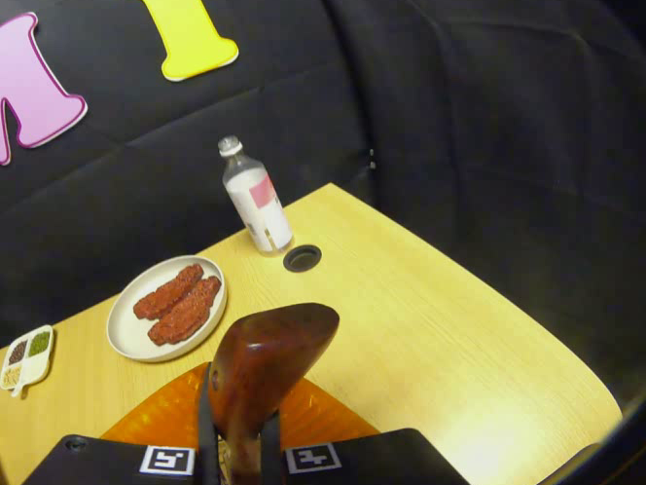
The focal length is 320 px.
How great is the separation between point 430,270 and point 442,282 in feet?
0.087

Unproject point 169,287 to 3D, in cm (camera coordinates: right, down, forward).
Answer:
(-23.2, 8.3, 43.4)

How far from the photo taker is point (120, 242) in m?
0.533

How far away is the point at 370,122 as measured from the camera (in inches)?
29.89

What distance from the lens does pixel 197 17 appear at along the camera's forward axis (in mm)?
420

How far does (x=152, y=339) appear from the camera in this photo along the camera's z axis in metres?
0.355

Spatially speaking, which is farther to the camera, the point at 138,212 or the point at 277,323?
the point at 138,212

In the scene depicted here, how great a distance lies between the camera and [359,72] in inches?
26.22

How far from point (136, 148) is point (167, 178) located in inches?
3.72

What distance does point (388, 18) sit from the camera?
1.643 ft

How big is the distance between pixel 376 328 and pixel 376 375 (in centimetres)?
6.2

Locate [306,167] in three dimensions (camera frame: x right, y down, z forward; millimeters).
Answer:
(-34, -206, 735)

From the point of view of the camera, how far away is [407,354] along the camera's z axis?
293 millimetres

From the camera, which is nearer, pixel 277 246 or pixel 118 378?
pixel 118 378

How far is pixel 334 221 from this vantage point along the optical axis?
50.1 centimetres

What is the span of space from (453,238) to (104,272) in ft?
2.765

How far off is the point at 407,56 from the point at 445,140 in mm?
221

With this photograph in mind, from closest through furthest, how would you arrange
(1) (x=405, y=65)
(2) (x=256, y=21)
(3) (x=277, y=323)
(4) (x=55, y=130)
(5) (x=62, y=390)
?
(3) (x=277, y=323) < (5) (x=62, y=390) < (4) (x=55, y=130) < (2) (x=256, y=21) < (1) (x=405, y=65)

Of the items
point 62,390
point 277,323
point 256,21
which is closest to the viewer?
point 277,323

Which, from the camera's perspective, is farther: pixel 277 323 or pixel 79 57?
pixel 79 57

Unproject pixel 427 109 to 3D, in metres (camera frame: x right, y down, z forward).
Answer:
(0.253, -0.320, 0.612)

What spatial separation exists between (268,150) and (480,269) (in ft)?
2.066

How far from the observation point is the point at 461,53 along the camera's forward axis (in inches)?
18.01
